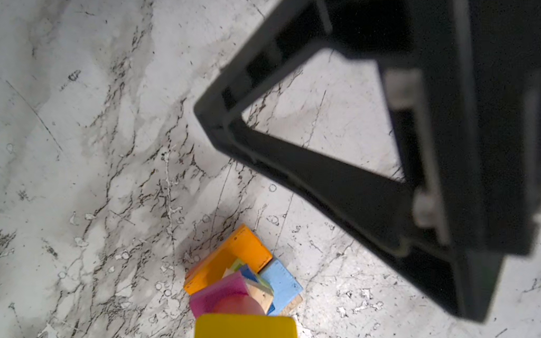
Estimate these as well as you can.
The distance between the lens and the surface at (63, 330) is 9.4 inches.
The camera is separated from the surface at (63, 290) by 9.4 inches.
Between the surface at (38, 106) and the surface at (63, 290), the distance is 4.8 inches.
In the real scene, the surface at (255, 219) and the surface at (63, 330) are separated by 6.4 inches, point to point.
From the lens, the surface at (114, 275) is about 9.7 inches away.
